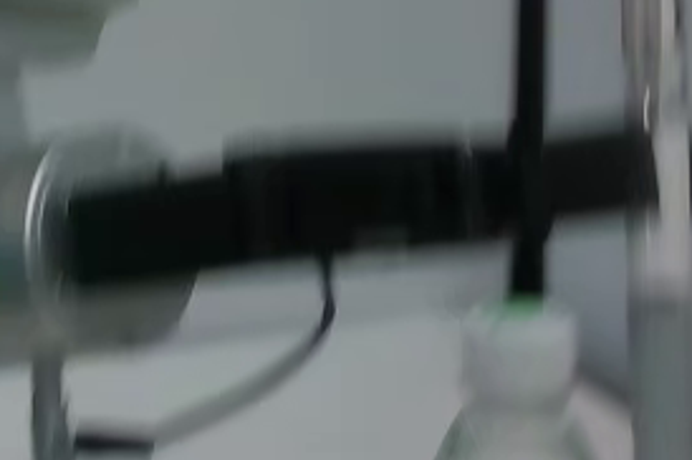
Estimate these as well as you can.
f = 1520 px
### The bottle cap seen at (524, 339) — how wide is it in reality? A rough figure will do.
That'd be about 3 centimetres.

